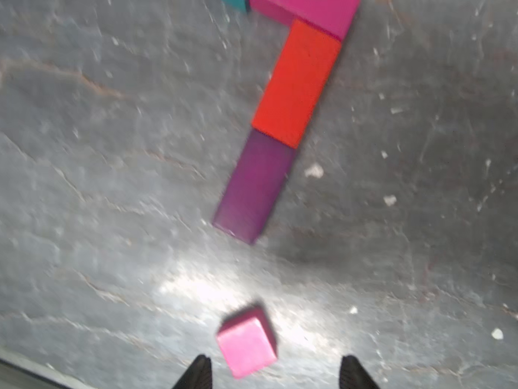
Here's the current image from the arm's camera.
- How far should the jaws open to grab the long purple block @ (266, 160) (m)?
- 0.030 metres.
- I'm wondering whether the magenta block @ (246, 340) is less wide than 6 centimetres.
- Yep.
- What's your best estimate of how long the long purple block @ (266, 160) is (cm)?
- 5.9 centimetres.
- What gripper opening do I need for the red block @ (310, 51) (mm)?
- 30 millimetres.
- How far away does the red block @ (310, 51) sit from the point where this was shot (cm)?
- 14.2 centimetres.
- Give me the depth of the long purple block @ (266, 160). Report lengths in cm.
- 14.9 centimetres.
